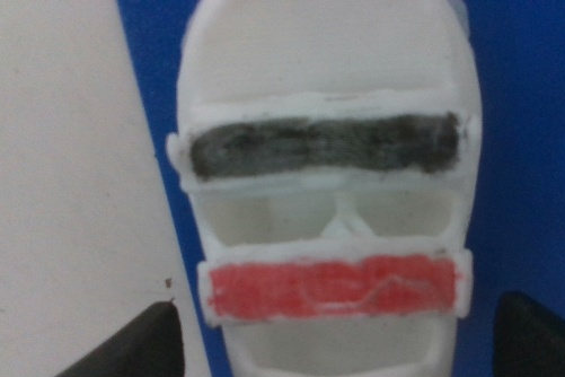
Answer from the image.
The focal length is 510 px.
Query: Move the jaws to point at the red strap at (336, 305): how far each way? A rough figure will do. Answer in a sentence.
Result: The offset is 0 cm left and 2 cm up.
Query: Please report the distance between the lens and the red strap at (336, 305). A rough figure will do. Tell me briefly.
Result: Roughly 9 cm from the viewpoint.
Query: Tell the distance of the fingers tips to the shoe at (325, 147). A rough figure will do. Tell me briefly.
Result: About 5 cm straight-line.
